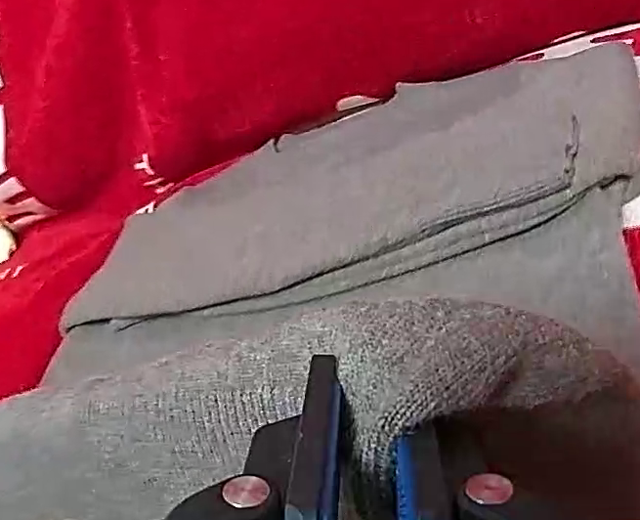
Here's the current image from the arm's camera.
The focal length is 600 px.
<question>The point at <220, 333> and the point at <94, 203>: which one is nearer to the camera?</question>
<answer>The point at <220, 333></answer>
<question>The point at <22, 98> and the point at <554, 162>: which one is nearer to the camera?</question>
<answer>The point at <554, 162></answer>
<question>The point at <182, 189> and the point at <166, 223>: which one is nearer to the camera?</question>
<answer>The point at <166, 223></answer>
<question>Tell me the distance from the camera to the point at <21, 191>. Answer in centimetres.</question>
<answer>70.0cm</answer>
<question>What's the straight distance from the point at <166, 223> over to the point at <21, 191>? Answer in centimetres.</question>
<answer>31.2cm</answer>
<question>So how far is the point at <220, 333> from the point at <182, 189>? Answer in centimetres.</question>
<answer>30.6cm</answer>
